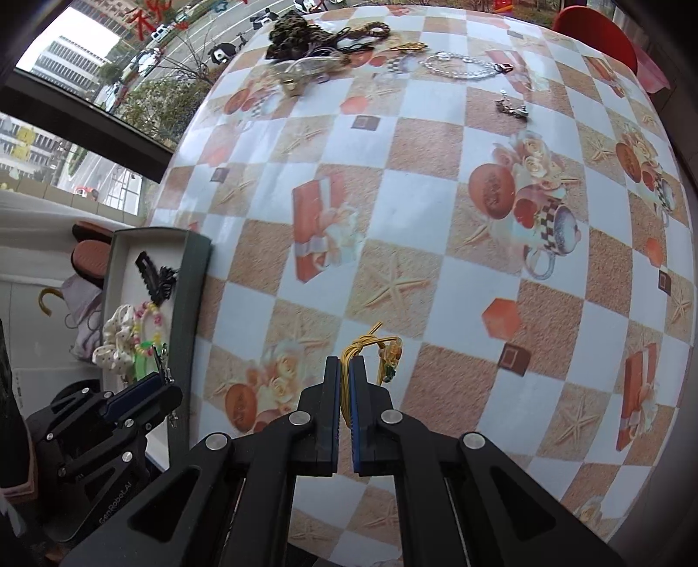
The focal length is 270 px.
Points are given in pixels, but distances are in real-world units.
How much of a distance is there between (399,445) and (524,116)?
0.975 ft

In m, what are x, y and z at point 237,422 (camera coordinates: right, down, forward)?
(-0.105, 0.126, 0.235)

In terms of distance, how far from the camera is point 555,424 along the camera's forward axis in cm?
14.7

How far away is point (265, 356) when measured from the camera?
23.1 centimetres

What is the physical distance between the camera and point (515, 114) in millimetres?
176

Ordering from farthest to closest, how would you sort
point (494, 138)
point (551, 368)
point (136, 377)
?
point (136, 377), point (494, 138), point (551, 368)

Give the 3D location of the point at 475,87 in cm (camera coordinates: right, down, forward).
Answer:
(14.2, -22.3, 19.2)

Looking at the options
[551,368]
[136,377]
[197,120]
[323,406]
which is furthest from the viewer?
[197,120]

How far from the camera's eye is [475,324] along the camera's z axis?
0.180 m

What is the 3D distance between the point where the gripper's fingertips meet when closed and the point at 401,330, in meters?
0.082

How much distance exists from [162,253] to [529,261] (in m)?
0.394

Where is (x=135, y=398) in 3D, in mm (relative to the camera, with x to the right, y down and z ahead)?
(-147, 72, 139)

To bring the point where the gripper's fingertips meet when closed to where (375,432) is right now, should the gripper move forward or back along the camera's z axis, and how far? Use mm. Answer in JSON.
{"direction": "back", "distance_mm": 58}

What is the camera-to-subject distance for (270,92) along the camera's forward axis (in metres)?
0.272

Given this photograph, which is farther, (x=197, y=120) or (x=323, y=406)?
(x=197, y=120)

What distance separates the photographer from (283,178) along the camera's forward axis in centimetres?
24.6

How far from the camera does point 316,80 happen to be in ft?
0.830

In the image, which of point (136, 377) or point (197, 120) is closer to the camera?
point (136, 377)

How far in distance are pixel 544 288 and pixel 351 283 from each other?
0.157 metres

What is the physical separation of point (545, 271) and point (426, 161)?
0.443 feet

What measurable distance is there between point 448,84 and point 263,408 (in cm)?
38.0

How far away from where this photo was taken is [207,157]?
0.938 ft

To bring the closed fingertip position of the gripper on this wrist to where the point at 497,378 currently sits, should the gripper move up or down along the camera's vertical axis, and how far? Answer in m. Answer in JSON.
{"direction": "down", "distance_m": 0.024}

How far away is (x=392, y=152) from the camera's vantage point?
214mm

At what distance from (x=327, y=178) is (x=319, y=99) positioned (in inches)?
4.76

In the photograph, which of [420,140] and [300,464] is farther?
[420,140]

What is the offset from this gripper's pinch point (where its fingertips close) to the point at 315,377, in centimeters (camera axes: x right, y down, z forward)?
(-2.3, 2.9, 8.6)
